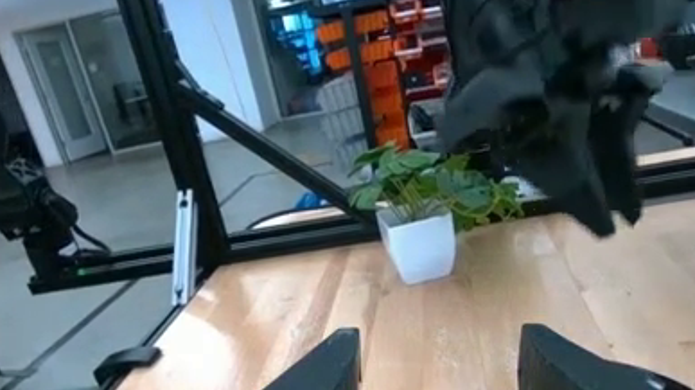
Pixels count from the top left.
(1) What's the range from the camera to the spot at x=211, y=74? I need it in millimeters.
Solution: 4769
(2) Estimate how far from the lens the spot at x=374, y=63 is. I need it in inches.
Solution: 101
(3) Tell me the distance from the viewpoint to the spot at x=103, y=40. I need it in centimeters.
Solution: 456
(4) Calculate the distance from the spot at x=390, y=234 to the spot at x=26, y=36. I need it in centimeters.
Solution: 488
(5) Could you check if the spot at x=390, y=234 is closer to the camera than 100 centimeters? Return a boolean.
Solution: true
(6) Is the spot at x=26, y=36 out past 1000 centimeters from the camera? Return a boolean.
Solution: false
